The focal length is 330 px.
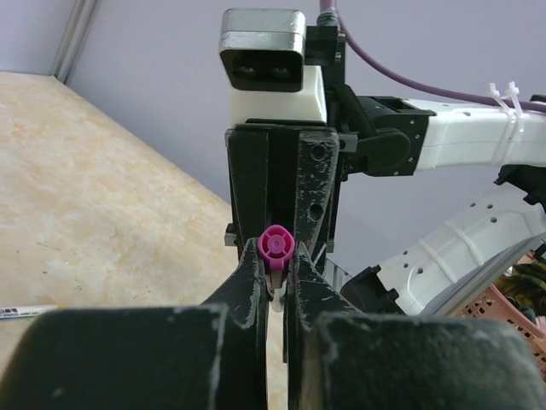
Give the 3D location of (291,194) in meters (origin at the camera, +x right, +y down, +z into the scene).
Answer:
(0.008, -0.007, 0.202)

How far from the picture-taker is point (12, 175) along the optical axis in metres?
0.420

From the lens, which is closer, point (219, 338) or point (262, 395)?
point (219, 338)

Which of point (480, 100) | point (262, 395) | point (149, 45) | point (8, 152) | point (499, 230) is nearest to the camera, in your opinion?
point (262, 395)

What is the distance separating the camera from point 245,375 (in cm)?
5.4

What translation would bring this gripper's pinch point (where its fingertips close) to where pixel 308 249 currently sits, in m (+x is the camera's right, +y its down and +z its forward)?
(0.016, 0.005, 0.036)

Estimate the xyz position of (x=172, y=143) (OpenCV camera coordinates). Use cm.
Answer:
(-23.8, -14.0, 75.8)

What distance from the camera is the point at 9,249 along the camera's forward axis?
0.338 m

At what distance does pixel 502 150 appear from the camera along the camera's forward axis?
0.322 meters

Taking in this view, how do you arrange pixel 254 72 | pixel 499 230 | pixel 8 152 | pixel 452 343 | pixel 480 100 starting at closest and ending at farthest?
1. pixel 452 343
2. pixel 254 72
3. pixel 480 100
4. pixel 499 230
5. pixel 8 152

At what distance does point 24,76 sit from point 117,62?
6.99 inches

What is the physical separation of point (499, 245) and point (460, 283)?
39.9 centimetres

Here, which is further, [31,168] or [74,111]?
[74,111]

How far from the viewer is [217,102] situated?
714 mm

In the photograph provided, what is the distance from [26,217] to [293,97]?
0.362 m

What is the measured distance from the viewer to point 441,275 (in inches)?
15.80

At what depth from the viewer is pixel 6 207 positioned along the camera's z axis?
1.231ft

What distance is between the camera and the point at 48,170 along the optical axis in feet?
1.529

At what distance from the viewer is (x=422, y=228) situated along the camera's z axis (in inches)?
27.93

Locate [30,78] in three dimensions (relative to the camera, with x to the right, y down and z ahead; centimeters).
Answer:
(-48.6, -25.0, 64.8)

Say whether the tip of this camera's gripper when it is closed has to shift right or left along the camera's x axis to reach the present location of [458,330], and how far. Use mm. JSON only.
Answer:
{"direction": "right", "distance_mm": 17}

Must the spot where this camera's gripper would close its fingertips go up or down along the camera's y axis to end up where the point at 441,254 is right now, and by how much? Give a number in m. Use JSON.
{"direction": "down", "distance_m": 0.040}

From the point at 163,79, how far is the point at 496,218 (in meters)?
0.672

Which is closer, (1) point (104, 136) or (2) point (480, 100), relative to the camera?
(2) point (480, 100)

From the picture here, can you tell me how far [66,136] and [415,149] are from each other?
0.554 metres

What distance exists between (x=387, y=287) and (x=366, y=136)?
229mm

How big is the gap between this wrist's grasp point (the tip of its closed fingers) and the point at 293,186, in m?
0.060
